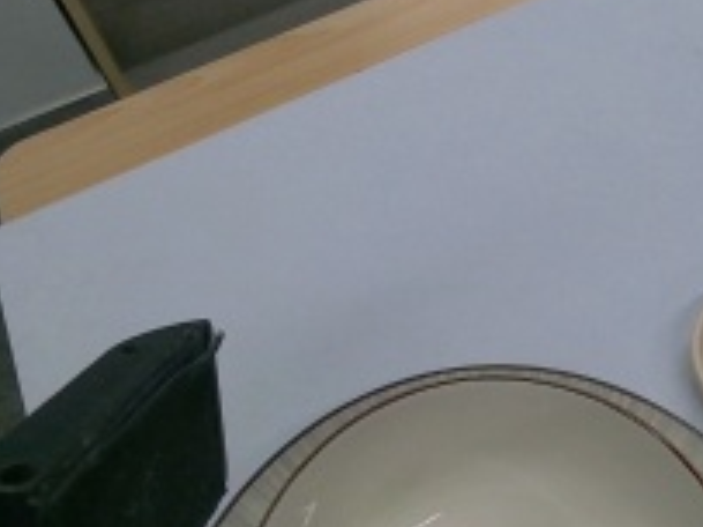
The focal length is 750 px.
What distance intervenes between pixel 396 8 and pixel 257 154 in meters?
0.158

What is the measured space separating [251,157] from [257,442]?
0.159 m

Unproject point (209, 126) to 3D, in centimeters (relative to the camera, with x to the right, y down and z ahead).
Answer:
(-7.7, -7.6, 44.1)

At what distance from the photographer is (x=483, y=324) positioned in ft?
0.958

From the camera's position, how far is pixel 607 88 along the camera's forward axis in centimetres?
36.8

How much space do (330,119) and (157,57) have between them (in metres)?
1.301

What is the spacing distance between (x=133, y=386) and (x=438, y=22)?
42.0cm

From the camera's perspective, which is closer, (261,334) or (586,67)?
(261,334)

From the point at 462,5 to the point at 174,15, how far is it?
1333 mm

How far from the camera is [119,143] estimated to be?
447 millimetres

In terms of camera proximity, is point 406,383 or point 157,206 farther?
point 157,206

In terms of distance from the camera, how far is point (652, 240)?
0.987ft

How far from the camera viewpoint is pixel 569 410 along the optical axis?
0.773 feet

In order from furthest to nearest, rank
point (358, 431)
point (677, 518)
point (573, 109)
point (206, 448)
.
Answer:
1. point (573, 109)
2. point (358, 431)
3. point (677, 518)
4. point (206, 448)

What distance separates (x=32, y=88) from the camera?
4.524 feet

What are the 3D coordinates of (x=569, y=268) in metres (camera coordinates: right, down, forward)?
(0.090, 0.002, 0.300)

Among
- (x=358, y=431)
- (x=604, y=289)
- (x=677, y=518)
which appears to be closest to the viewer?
(x=677, y=518)

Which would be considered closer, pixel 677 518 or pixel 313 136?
pixel 677 518

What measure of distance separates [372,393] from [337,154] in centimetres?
14.1

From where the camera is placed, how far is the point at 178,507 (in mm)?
84

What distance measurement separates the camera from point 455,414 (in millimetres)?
243

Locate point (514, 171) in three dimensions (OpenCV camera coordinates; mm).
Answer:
(75, -42, 343)

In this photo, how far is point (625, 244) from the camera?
0.992 feet
